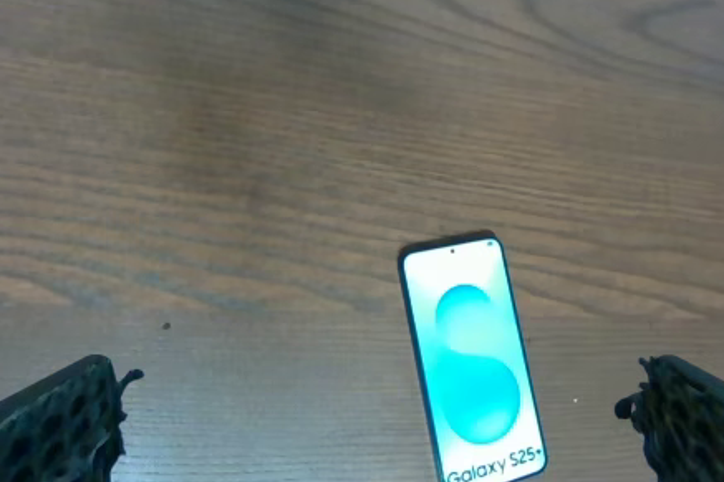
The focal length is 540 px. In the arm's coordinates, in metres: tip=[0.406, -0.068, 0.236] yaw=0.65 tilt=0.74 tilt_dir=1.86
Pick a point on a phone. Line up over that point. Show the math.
Phone: pixel (482, 419)
Going straight down, the gripper lands at: (246, 340)
Gap right in the picture ≈ 0.151 m
Gap up in the picture ≈ -0.049 m
Picture right, in the arm's axes = (cos(yaw), sin(yaw)) = (cos(0.65), sin(0.65)) = (0.796, 0.605)
Picture up, in the arm's axes = (-sin(yaw), cos(yaw)) = (-0.605, 0.796)
Move = gap right · picture right + gap up · picture up = 0.151 · (0.796, 0.605) + (-0.049) · (-0.605, 0.796) = (0.150, 0.052) m
Goal = tip + move = (0.406, -0.068) + (0.150, 0.052) = (0.556, -0.016) m
Distance to move = √(0.150² + 0.052²) = 0.159 m
Lined up before moving (within 0.02 m)? 0.159 ≥ 0.02, so no
